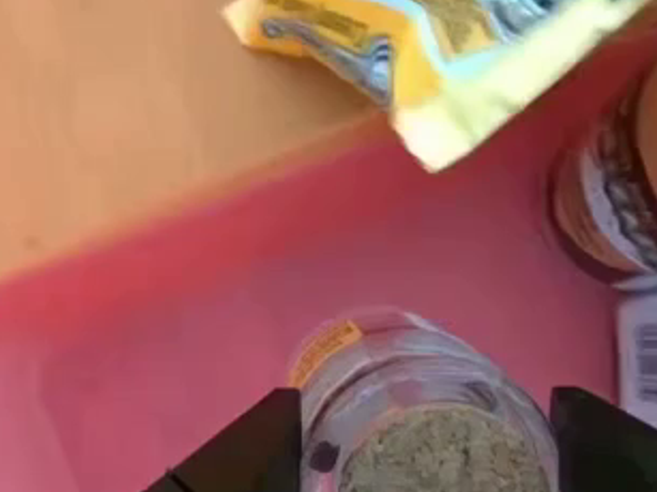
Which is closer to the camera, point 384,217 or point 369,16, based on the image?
point 369,16

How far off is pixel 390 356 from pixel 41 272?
0.172 metres

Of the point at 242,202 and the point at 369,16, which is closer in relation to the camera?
the point at 369,16

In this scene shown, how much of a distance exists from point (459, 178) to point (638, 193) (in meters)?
0.085

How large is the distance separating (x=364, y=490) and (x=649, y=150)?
0.339 feet

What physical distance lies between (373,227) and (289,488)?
160mm

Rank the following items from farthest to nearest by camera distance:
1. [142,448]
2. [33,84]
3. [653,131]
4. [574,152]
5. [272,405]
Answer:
[33,84] > [142,448] > [574,152] > [653,131] > [272,405]

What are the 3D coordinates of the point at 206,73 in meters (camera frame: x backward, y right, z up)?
(-0.251, -0.043, 0.060)

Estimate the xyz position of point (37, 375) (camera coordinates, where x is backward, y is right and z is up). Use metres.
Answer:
(-0.237, -0.099, -0.044)

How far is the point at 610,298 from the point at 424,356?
0.151m

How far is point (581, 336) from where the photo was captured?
23.1 cm

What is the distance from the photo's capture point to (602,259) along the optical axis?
0.677ft

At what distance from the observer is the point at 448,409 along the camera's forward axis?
0.092 metres

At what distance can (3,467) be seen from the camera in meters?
0.232

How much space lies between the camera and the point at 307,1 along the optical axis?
0.602 ft

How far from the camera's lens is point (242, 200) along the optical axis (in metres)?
0.243

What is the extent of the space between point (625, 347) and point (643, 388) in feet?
0.060

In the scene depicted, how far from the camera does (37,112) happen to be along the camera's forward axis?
251 millimetres

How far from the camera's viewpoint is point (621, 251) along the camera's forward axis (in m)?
0.189

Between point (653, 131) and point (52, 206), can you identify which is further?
point (52, 206)

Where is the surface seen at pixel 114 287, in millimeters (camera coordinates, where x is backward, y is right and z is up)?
(-240, -73, -15)

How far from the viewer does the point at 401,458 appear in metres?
0.091

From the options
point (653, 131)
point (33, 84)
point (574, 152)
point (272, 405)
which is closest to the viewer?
point (272, 405)
